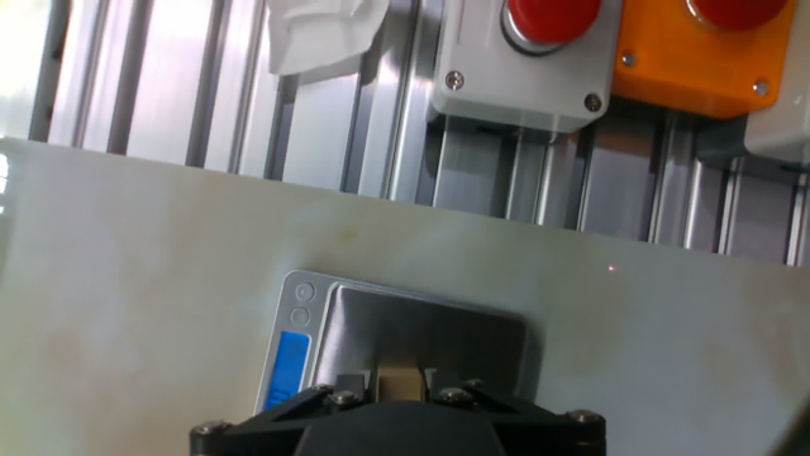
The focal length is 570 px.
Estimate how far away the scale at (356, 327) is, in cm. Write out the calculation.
True size ≈ 12.6 cm
Edges: (270, 342), (528, 329)
Apparent size = √((528 - 270)² + (342 - 329)²) = 258 px
Depth = focal length · true size / apparent size = 570 · 12.6 / 258 = 27.8 cm
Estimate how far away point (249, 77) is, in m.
0.293
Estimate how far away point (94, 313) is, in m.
0.285
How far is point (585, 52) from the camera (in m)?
0.231
